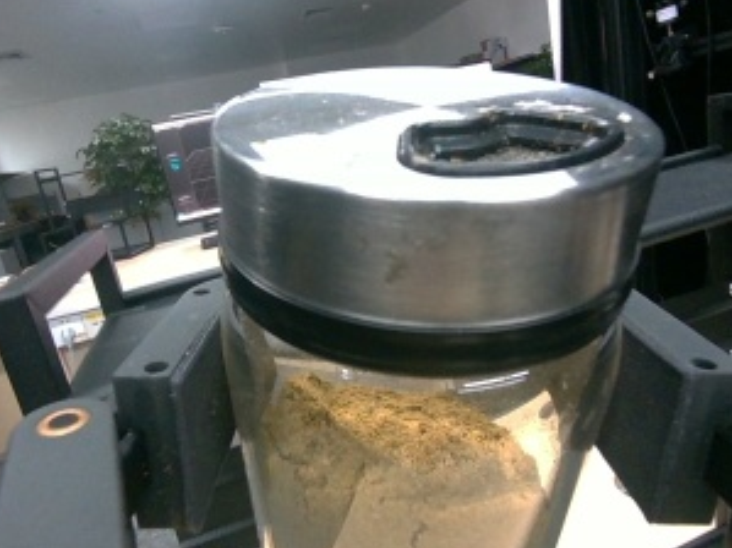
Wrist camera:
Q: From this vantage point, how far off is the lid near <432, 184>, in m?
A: 0.058
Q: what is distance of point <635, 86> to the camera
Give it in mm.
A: 1278
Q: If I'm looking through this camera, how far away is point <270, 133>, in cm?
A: 6.9
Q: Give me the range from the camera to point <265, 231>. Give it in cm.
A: 6.3
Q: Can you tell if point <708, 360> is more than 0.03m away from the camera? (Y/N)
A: Y
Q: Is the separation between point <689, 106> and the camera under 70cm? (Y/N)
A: N
